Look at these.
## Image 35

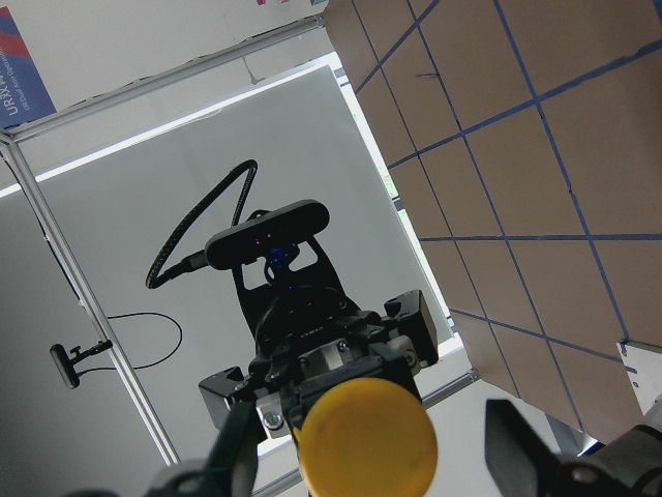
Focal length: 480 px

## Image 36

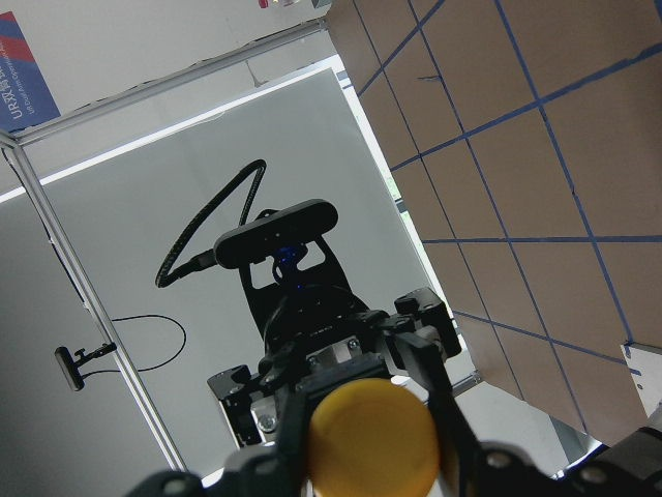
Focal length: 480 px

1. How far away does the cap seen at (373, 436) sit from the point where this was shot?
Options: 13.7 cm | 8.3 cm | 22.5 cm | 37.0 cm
13.7 cm
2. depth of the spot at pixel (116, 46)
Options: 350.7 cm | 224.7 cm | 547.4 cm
224.7 cm
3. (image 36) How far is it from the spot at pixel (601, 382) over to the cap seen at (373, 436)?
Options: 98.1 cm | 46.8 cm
98.1 cm
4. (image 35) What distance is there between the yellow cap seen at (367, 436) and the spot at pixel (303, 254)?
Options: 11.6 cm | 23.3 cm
23.3 cm
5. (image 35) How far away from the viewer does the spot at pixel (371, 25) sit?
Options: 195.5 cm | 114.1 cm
114.1 cm
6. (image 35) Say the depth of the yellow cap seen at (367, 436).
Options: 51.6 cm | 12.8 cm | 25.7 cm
12.8 cm
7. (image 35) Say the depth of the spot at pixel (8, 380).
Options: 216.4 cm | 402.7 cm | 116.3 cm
216.4 cm
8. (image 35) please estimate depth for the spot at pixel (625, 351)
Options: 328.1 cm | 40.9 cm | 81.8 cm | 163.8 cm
81.8 cm
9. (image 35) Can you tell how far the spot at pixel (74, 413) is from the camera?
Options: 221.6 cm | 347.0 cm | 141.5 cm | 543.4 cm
221.6 cm
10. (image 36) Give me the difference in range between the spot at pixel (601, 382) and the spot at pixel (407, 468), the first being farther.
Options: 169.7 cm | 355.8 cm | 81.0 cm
81.0 cm
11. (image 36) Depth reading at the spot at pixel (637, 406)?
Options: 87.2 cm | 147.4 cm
87.2 cm
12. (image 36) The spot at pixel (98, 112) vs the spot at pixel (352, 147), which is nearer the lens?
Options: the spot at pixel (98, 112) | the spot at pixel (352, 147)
the spot at pixel (98, 112)
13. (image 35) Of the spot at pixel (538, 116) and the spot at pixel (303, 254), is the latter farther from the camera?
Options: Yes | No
No
